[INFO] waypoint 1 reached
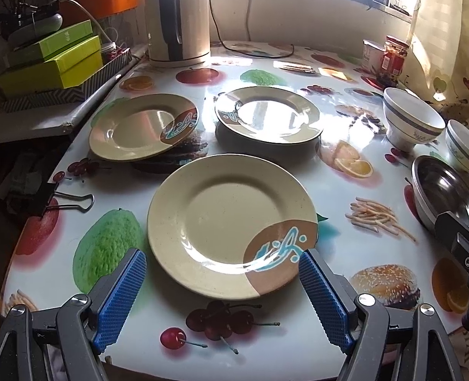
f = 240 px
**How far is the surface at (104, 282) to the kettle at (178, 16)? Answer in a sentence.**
The surface at (104, 282) and the kettle at (178, 16) are 0.422 m apart.

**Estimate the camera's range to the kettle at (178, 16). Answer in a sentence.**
The distance between the lens and the kettle at (178, 16) is 0.323 m.

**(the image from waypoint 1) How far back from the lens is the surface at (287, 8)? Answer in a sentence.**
From the lens, the surface at (287, 8) is about 0.546 m away.

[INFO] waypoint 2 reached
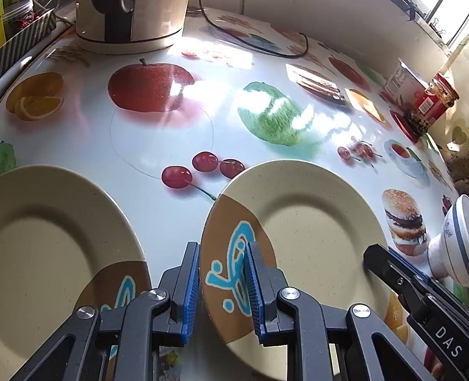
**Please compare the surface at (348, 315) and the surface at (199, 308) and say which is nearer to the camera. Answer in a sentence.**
From the camera's viewpoint, the closer of the surface at (348, 315) and the surface at (199, 308) is the surface at (348, 315).

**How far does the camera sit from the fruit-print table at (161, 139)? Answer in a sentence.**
The fruit-print table at (161, 139) lies at roughly 0.165 m from the camera.

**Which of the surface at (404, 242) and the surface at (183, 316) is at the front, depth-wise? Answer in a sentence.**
Measured from the camera, the closer of the surface at (404, 242) and the surface at (183, 316) is the surface at (183, 316).

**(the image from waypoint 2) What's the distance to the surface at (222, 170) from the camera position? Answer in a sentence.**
The surface at (222, 170) lies at roughly 0.168 m from the camera.

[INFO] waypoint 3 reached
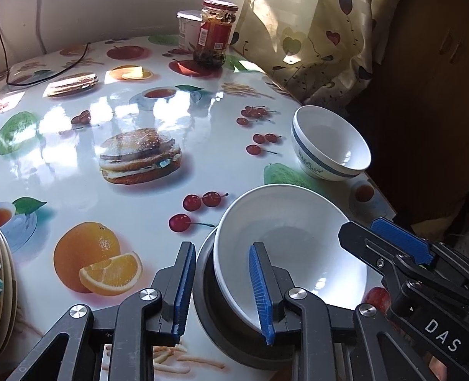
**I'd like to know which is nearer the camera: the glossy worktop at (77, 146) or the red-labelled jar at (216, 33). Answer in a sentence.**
Comparing the glossy worktop at (77, 146) with the red-labelled jar at (216, 33), the nearer to the camera is the glossy worktop.

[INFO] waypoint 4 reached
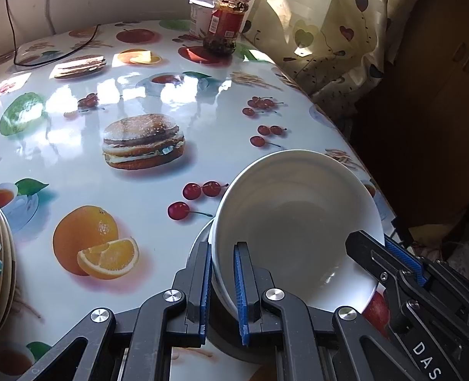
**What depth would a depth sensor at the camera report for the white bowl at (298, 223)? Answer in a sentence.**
Seen from the camera, the white bowl at (298, 223) lies at a depth of 0.162 m.

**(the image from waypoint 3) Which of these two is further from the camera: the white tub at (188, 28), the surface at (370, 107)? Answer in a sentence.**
Of the white tub at (188, 28) and the surface at (370, 107), the more distant from the viewpoint is the surface at (370, 107).

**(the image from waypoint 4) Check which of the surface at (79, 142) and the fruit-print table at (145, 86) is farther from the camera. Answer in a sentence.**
Of the surface at (79, 142) and the fruit-print table at (145, 86), the one with the larger depth is the fruit-print table at (145, 86).

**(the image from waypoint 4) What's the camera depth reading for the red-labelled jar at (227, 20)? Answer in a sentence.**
The camera is separated from the red-labelled jar at (227, 20) by 0.338 m.

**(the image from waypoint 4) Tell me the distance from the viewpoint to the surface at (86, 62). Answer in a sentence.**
The range from the camera to the surface at (86, 62) is 0.296 m.

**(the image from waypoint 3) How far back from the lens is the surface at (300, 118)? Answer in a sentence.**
The distance between the lens and the surface at (300, 118) is 0.275 m.

